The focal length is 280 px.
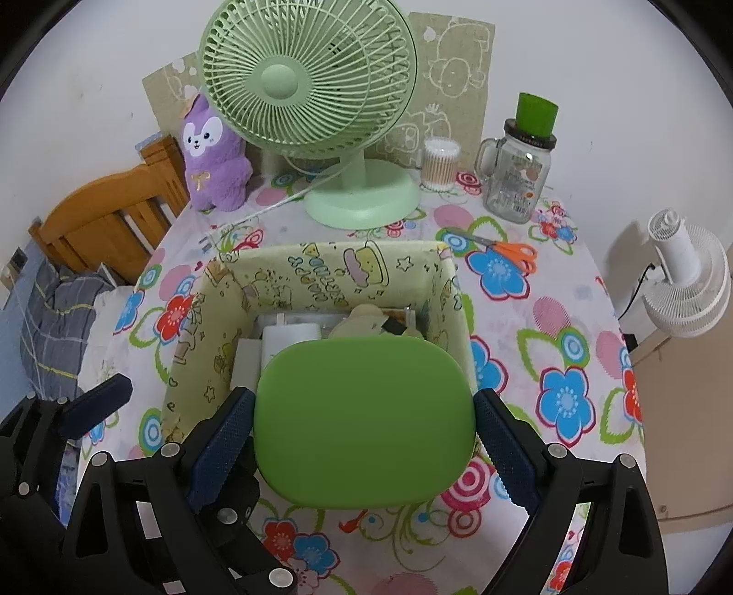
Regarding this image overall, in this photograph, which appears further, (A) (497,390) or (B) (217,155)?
(B) (217,155)

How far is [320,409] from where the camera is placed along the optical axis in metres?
0.11

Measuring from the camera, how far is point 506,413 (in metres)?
0.09

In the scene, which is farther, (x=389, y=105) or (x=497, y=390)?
(x=497, y=390)

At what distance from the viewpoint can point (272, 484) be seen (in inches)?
3.68

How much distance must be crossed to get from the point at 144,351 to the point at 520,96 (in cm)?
56.4

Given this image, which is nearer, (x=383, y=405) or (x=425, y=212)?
(x=383, y=405)

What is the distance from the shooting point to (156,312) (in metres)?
0.31

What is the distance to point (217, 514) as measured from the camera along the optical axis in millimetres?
70

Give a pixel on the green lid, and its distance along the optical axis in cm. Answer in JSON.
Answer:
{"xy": [367, 421], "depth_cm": 10.4}

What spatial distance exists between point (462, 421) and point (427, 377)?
0.02m

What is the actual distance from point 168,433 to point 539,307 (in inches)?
14.31

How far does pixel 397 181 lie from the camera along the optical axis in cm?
38.3

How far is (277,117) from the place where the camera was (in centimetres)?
20.2

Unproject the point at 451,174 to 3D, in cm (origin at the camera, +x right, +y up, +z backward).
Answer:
(13.0, 21.0, -37.6)

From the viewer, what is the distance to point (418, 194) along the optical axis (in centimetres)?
38.2

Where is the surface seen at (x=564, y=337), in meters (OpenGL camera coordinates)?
(0.222, -0.026, -0.257)

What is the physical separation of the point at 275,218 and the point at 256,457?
36.3 centimetres
